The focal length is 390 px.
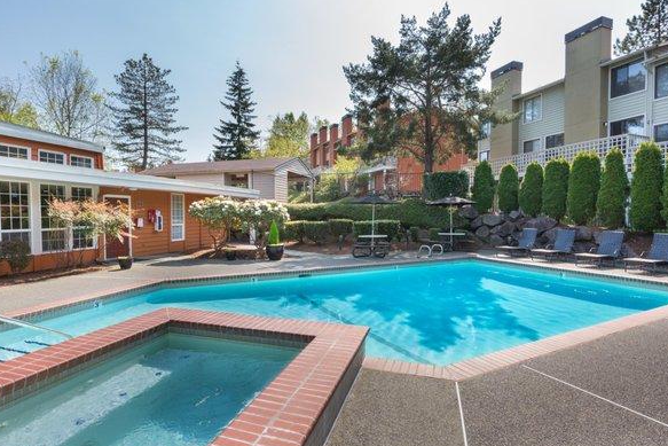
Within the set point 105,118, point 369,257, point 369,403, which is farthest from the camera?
point 105,118

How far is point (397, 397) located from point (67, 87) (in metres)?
33.8

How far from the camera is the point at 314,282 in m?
10.8

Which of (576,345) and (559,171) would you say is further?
(559,171)

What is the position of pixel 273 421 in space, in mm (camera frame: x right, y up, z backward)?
(-389, -1272, -2511)

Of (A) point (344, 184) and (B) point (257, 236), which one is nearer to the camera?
(B) point (257, 236)

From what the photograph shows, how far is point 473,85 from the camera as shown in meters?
19.2

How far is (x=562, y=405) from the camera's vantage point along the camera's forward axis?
10.3 feet

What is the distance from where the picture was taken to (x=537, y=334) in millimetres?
6458

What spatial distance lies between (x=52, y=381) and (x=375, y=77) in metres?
18.3

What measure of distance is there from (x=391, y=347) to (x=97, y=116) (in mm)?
32928

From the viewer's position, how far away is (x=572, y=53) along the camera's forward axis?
758 inches

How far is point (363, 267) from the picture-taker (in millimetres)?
12251

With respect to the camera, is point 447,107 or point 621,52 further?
point 621,52

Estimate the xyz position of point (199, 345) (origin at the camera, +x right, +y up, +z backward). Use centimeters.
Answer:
(-171, -156, -498)

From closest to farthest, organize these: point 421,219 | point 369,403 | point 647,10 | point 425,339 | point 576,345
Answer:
point 369,403, point 576,345, point 425,339, point 421,219, point 647,10

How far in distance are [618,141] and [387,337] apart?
50.3 feet

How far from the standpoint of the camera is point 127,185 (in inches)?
483

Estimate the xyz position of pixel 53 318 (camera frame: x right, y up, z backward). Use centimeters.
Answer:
(-477, -162, -663)

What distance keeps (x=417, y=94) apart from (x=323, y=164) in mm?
23581

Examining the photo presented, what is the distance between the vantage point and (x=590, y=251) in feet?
43.5

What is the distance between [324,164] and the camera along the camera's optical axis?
42460 millimetres

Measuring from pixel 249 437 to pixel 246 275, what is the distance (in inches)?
324
